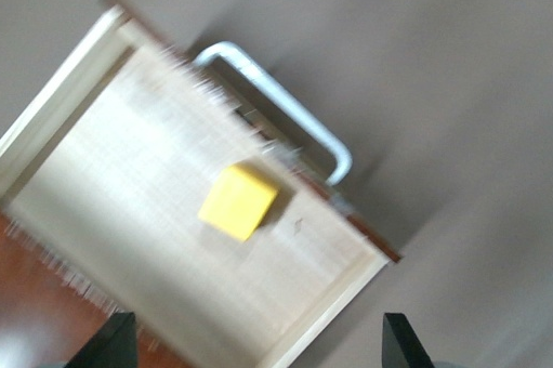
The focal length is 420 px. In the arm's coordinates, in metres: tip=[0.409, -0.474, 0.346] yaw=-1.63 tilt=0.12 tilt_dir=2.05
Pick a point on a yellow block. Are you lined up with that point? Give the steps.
Yellow block: at (241, 197)
Where the gripper would land: (302, 191)
Error right in the image: about -0.053 m
Error up in the image: about 0.001 m
Image right, in the arm's axes = (cos(yaw), sin(yaw)) = (cos(-1.63), sin(-1.63)) = (-0.059, -0.998)
Image up, in the arm's axes = (-sin(yaw), cos(yaw)) = (0.998, -0.059)
Move = error right * image right + error up * image up = -0.053 * (-0.059, -0.998) + 0.001 * (0.998, -0.059) = (0.004, 0.053) m
New position = tip + move = (0.409, -0.474) + (0.004, 0.053) = (0.413, -0.421) m
Length of the move = sqrt(0.004^2 + 0.053^2) = 0.053 m
Lined up (within 0.02 m)? 0.053 >= 0.02, so no
